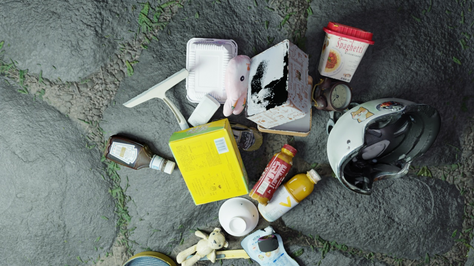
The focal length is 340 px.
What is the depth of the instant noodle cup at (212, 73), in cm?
89.8
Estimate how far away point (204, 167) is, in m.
0.874
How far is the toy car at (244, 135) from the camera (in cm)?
93.5
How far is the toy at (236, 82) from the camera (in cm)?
87.5
